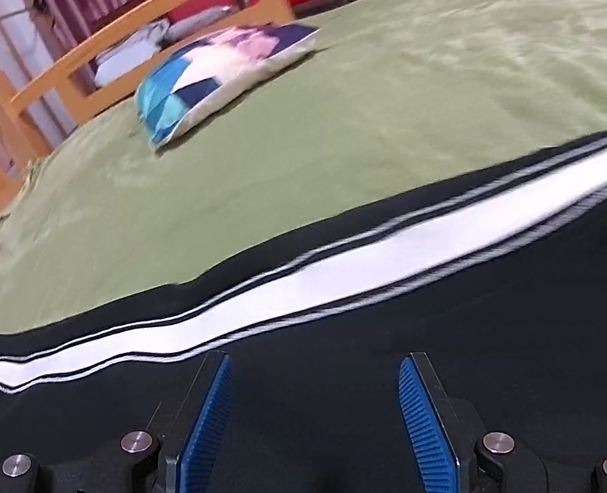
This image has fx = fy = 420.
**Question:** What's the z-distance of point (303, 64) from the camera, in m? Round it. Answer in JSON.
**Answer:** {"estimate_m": 0.71}

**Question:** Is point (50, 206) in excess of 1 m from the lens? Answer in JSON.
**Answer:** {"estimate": false}

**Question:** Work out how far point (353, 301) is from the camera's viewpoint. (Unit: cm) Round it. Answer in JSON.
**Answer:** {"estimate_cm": 23}

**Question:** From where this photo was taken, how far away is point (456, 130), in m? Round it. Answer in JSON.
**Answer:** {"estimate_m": 0.36}

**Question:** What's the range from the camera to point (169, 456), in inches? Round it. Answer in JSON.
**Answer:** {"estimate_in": 3}

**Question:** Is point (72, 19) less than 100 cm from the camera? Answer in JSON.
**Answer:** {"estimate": false}

